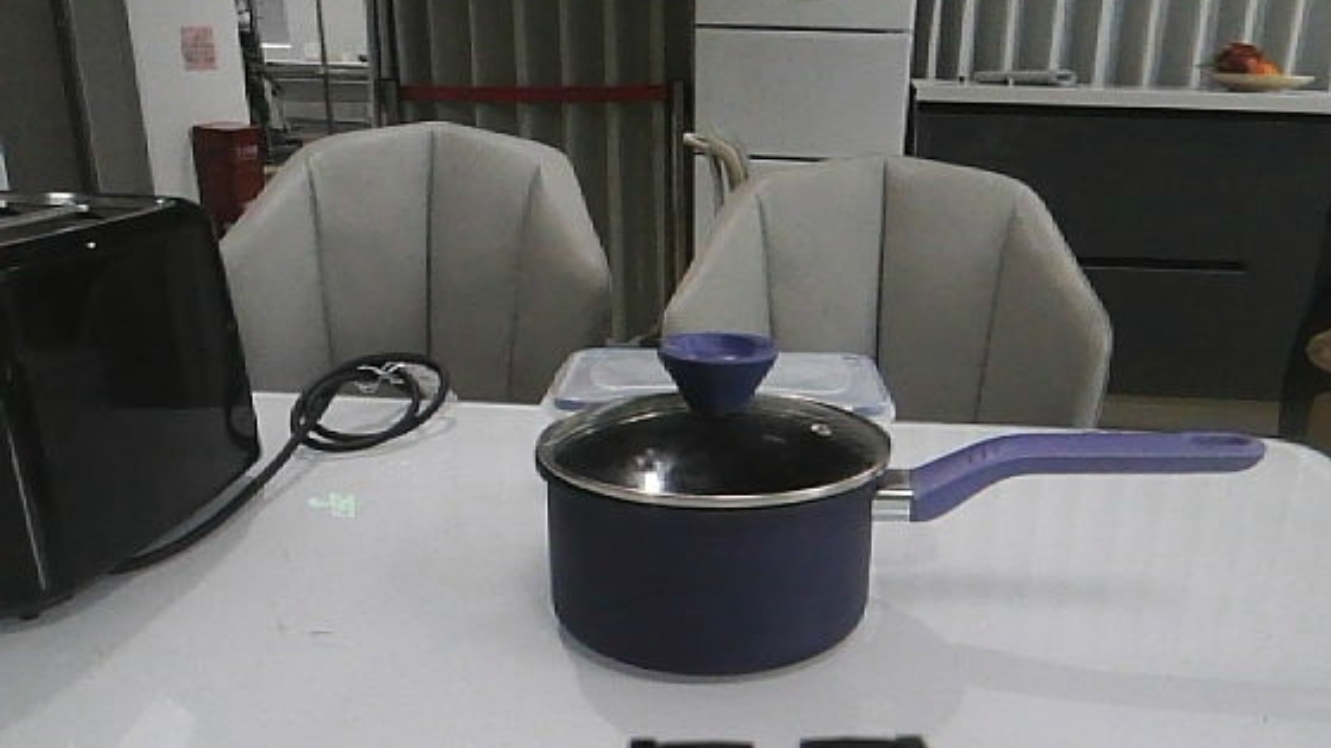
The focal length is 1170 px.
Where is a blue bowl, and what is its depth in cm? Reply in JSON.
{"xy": [717, 370], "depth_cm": 54.5}
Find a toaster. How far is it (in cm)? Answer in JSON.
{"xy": [129, 425], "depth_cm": 61.7}
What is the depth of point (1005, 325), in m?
1.271
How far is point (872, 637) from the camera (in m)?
0.585
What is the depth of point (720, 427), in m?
0.575
